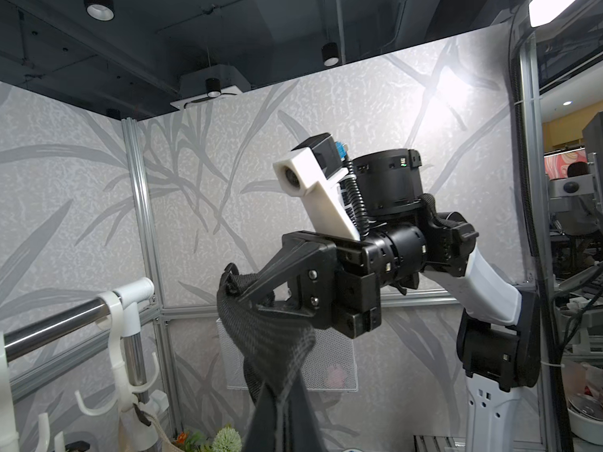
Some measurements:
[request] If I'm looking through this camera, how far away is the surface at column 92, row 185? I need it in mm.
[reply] It's about 680 mm away.
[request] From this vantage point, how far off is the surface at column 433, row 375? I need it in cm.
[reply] Depth: 73.3 cm.
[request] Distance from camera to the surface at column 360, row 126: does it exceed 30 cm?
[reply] yes
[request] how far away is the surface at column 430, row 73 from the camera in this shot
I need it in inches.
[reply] 26.3 in from the camera.
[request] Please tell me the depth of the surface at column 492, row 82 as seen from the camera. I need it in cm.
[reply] It's roughly 65.0 cm from the lens.
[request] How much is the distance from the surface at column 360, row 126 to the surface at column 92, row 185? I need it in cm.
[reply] Roughly 72.1 cm in a straight line.
